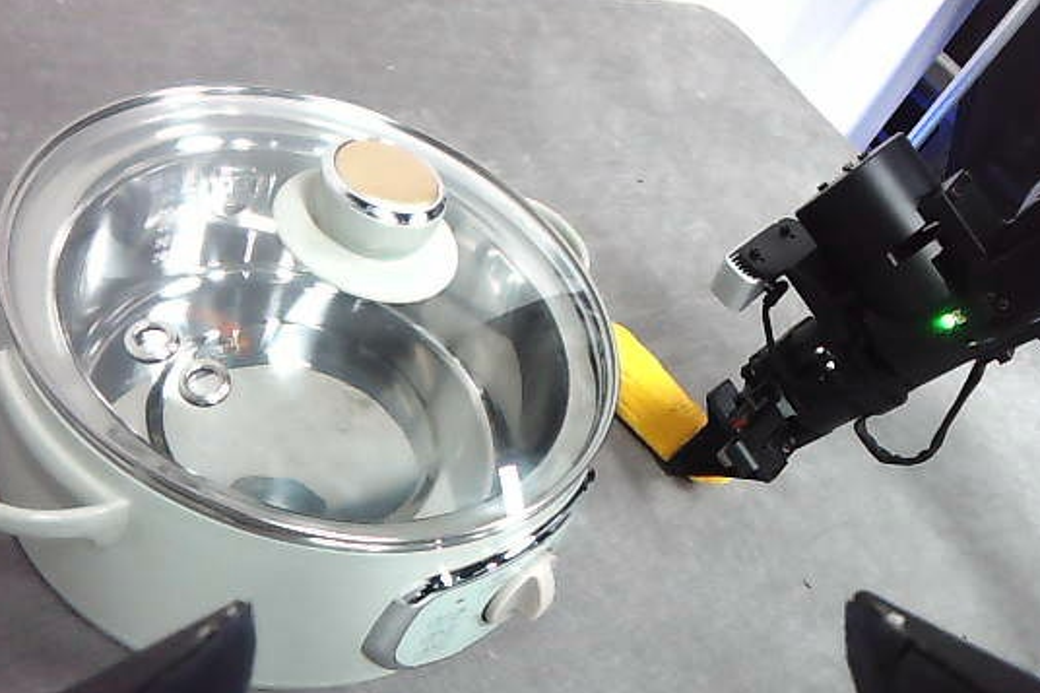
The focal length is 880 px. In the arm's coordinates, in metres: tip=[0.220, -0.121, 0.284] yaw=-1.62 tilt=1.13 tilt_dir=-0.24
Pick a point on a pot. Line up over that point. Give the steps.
Pot: at (152, 563)
Where the gripper would land: below the picture
Offset right in the picture ≈ -0.077 m
Offset up in the picture ≈ 0.102 m
Picture right, in the arm's axes = (cos(yaw), sin(yaw)) = (cos(-1.62), sin(-1.62)) = (-0.049, -0.999)
Picture up, in the arm's axes = (-sin(yaw), cos(yaw)) = (0.999, -0.049)
Move = offset right × picture right + offset up × picture up = -0.077 × (-0.049, -0.999) + 0.102 × (0.999, -0.049) = (0.106, 0.072) m
New position = tip + move = (0.220, -0.121) + (0.106, 0.072) = (0.326, -0.049) m
Length of the move = √(0.106² + 0.072²) = 0.128 m
Lined up already (within 0.02 m)? 0.128 ≥ 0.02, so no
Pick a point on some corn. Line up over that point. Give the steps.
Corn: at (649, 391)
Where the gripper would land: below the picture
Offset right in the picture ≈ 0.157 m
Offset up in the picture ≈ 0.330 m
Picture right, in the arm's axes = (cos(yaw), sin(yaw)) = (cos(-1.62), sin(-1.62)) = (-0.049, -0.999)
Picture up, in the arm's axes = (-sin(yaw), cos(yaw)) = (0.999, -0.049)
Move = offset right × picture right + offset up × picture up = 0.157 × (-0.049, -0.999) + 0.330 × (0.999, -0.049) = (0.322, -0.173) m
New position = tip + move = (0.220, -0.121) + (0.322, -0.173) = (0.542, -0.294) m
Length of the move = √(0.322² + (-0.173)²) = 0.366 m
Lined up already (within 0.02 m)? 0.366 ≥ 0.02, so no
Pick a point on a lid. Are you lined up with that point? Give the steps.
Lid: at (307, 309)
Where the gripper would land: below the picture
Offset right in the picture ≈ -0.053 m
Offset up in the picture ≈ 0.286 m
Picture right, in the arm's axes = (cos(yaw), sin(yaw)) = (cos(-1.62), sin(-1.62)) = (-0.049, -0.999)
Picture up, in the arm's axes = (-sin(yaw), cos(yaw)) = (0.999, -0.049)
Move = offset right × picture right + offset up × picture up = -0.053 × (-0.049, -0.999) + 0.286 × (0.999, -0.049) = (0.288, 0.039) m
New position = tip + move = (0.220, -0.121) + (0.288, 0.039) = (0.508, -0.082) m
Length of the move = √(0.288² + 0.039²) = 0.291 m
Lined up (within 0.02 m)? 0.291 ≥ 0.02, so no
